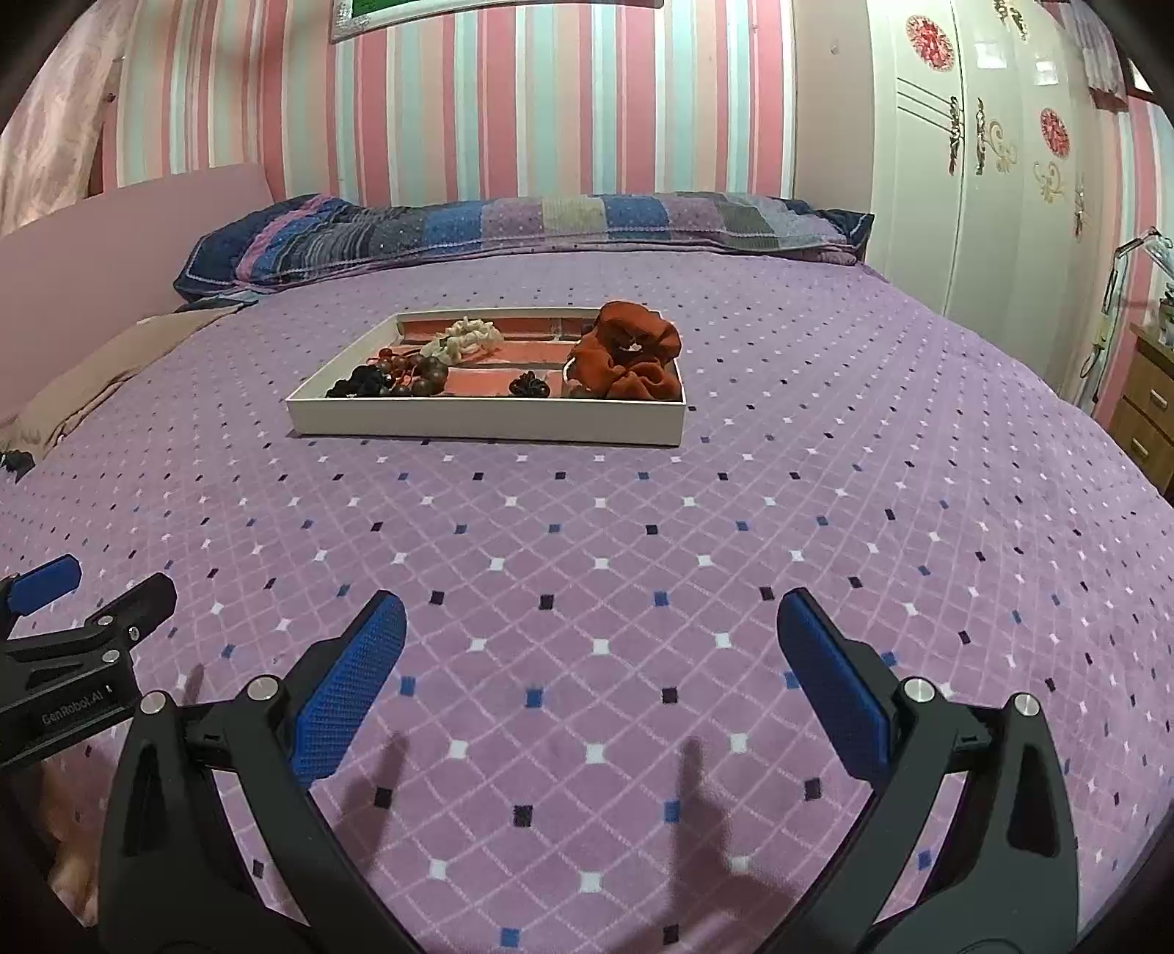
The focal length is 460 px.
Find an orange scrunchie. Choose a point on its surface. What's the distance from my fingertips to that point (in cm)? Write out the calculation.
Where the fingertips would meet: pixel (590, 592), depth ≈ 12.9 cm
Orange scrunchie: pixel (621, 359), depth ≈ 32.5 cm
Forward = object depth − fingertip depth = 32.5 − 12.9 = 19.6 cm
Right of the fingertips ≈ 2.5 cm
Down from the fingertips ≈ -11.6 cm
Straight-line distance = √(forward² + right² + down²) = √(19.6² + 2.5² + (-11.6)²) = 22.9 cm
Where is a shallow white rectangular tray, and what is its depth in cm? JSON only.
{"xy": [483, 419], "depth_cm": 31.6}
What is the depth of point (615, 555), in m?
0.226
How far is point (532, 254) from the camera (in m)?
1.030
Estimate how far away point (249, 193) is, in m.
1.224
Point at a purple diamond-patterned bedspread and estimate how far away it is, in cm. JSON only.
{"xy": [588, 756], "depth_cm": 14.0}
